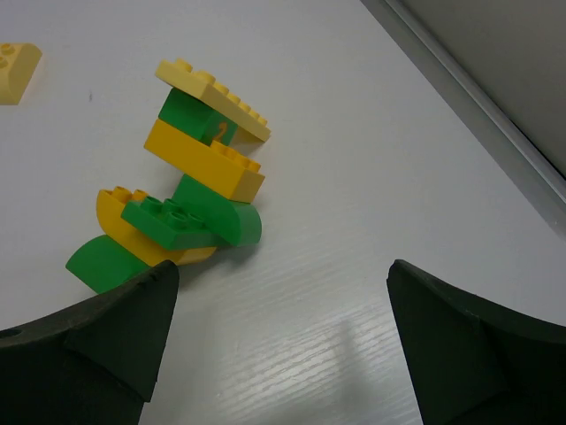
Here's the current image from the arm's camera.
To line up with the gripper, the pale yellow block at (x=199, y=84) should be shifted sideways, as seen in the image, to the right.
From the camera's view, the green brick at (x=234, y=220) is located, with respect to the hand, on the left.
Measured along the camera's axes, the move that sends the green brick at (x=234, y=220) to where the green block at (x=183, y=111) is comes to 31 mm left, 62 mm up and 10 mm forward.
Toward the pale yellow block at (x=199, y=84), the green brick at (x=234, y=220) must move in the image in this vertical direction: up.
